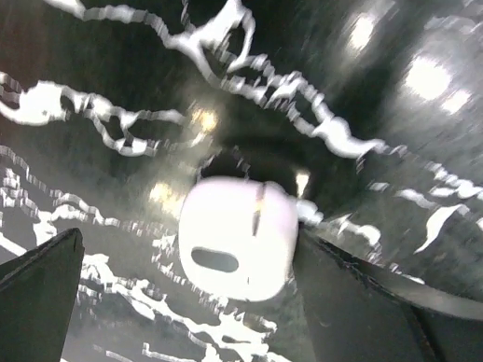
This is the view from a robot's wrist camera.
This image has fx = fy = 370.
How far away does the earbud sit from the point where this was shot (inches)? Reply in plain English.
Somewhere near 5.0 inches.
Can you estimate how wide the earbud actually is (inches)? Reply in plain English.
Roughly 1.8 inches.
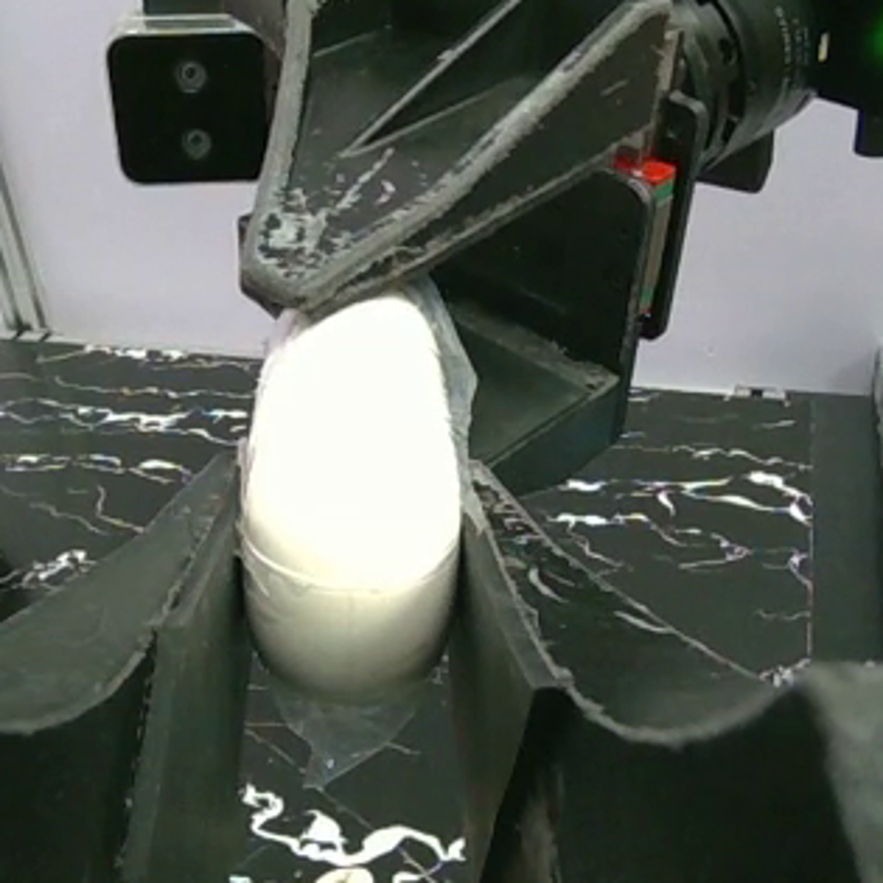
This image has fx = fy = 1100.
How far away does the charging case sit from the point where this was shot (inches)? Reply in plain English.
Somewhere near 4.4 inches.
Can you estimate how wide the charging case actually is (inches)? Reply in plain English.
Roughly 0.9 inches.
